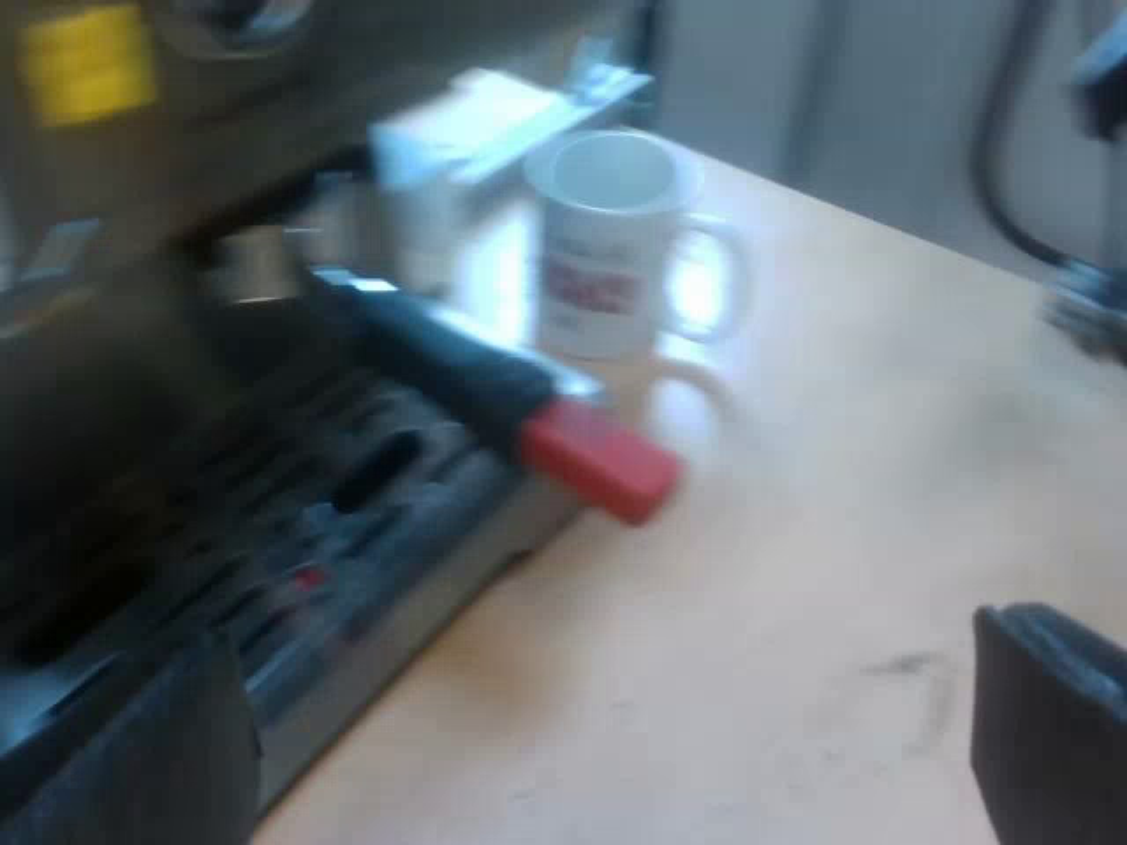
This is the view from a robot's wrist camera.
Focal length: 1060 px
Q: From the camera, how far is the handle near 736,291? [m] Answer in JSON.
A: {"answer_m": 0.557}
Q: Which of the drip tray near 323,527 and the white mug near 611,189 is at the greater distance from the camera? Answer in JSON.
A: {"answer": "white mug"}
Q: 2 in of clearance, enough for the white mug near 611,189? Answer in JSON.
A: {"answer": false}
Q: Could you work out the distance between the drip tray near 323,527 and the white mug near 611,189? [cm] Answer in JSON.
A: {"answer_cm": 27.3}
